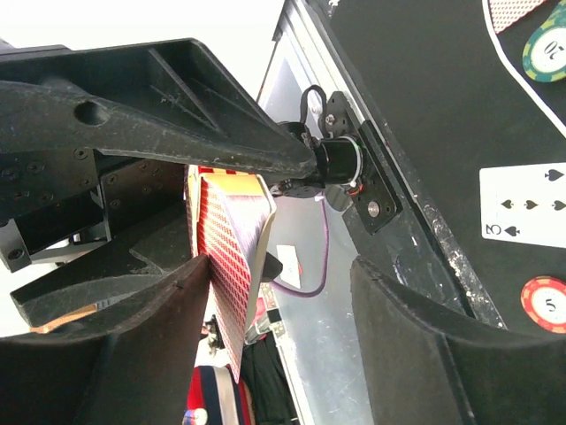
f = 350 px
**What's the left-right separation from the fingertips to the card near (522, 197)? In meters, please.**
right 0.198 m

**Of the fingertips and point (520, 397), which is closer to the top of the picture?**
the fingertips

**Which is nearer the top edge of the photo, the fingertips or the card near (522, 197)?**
the card near (522, 197)

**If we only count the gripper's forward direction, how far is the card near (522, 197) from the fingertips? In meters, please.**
approx. 0.114 m

